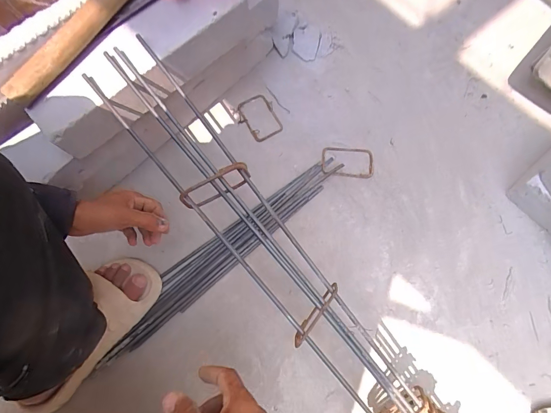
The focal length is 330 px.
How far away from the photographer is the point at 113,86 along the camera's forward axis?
0.480 m

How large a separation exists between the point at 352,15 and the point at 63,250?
0.708m

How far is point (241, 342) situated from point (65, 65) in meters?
0.509

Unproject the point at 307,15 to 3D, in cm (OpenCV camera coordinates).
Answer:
(7.2, -43.4, 75.8)

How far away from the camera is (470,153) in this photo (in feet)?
2.123

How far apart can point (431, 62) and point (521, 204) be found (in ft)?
1.104

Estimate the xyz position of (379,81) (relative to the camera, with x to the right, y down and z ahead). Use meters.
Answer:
(0.216, -0.262, 0.699)

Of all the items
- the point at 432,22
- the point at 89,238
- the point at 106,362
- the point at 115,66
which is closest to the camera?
the point at 115,66

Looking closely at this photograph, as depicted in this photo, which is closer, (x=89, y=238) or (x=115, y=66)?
(x=115, y=66)

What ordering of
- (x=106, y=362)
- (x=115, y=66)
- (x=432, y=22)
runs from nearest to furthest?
1. (x=115, y=66)
2. (x=106, y=362)
3. (x=432, y=22)

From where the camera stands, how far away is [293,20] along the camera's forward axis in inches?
29.00

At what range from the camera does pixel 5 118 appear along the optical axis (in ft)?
1.706

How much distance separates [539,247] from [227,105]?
0.661m

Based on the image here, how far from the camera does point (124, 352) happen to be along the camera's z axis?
0.583m

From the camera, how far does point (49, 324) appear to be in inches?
16.89

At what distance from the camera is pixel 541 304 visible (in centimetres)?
57.8

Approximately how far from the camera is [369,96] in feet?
2.278

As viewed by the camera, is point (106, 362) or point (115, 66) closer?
point (115, 66)

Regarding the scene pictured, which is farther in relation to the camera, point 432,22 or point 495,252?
point 432,22

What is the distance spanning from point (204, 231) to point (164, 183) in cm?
12.2

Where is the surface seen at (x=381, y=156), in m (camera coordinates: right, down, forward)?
(0.210, -0.098, 0.662)

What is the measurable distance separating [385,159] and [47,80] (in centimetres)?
57.4

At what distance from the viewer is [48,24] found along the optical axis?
51.7 cm
